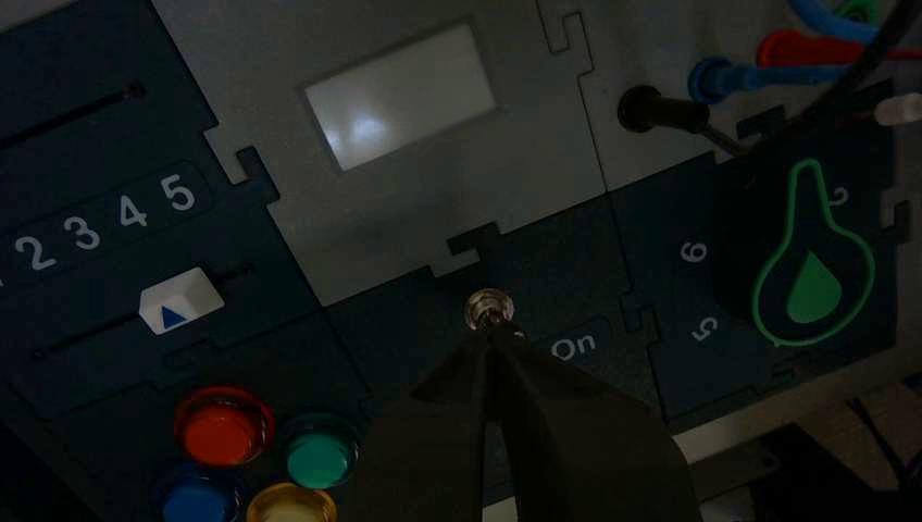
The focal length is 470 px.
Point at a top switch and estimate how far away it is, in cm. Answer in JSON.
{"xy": [488, 309], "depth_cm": 14.8}
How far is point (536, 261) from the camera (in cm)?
15.0
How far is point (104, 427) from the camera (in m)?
0.151
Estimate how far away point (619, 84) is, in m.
0.134
